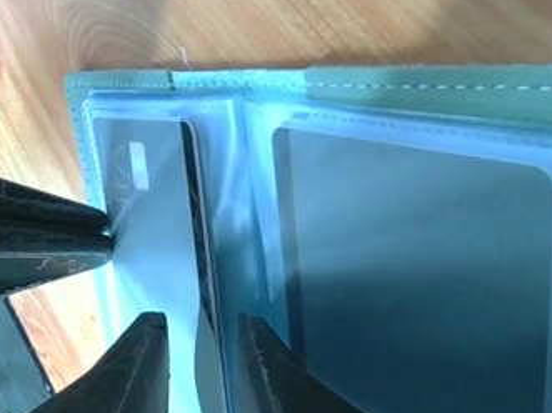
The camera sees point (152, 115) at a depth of 0.157 metres.
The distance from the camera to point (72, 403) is 0.090 metres.
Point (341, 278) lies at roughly 0.127 metres from the camera.
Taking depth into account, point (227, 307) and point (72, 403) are 0.065 metres apart.
